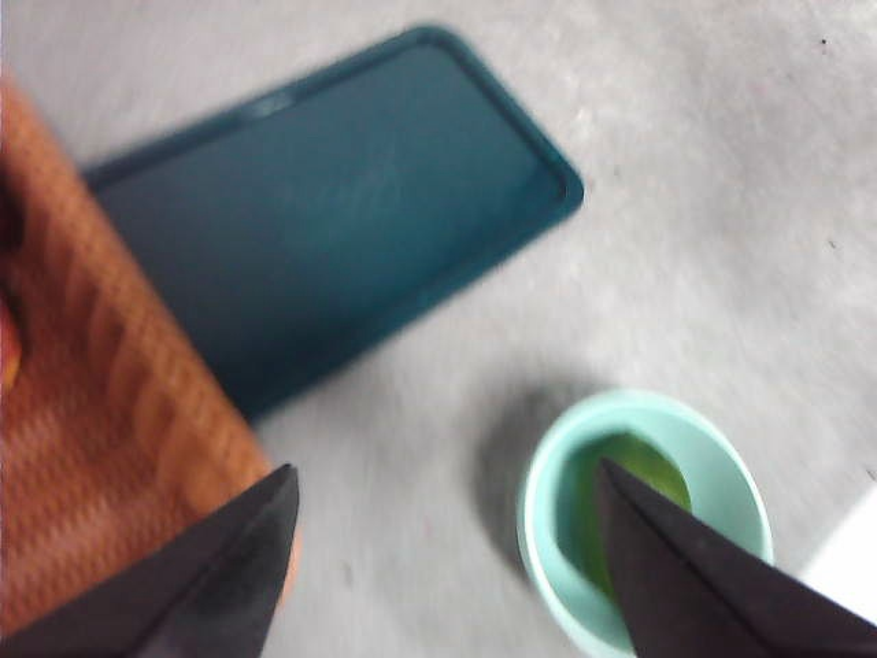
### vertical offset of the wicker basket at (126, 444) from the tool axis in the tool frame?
3.0 inches down.

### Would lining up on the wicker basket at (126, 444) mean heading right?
Nope.

